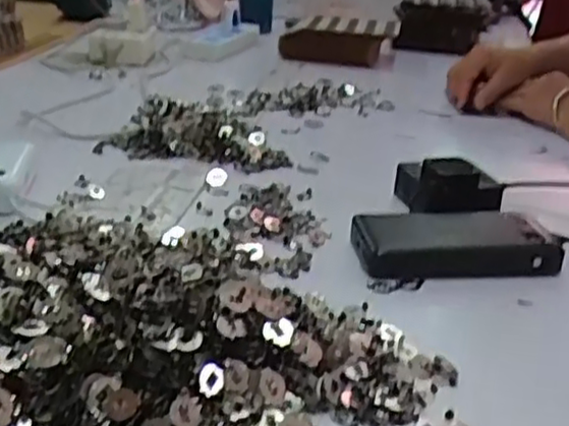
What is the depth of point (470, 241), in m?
0.57
